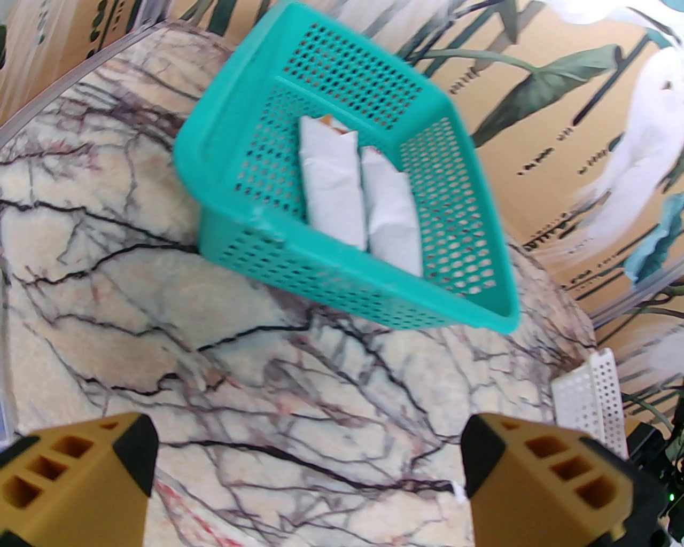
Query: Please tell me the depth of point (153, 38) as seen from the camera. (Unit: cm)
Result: 33.2
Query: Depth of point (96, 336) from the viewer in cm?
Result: 18.1
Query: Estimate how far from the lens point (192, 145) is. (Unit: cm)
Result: 15.0
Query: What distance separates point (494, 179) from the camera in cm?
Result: 52.8
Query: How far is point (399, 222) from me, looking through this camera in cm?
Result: 34.2
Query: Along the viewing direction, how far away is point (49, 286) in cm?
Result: 17.5
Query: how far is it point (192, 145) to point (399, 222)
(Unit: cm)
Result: 23.9
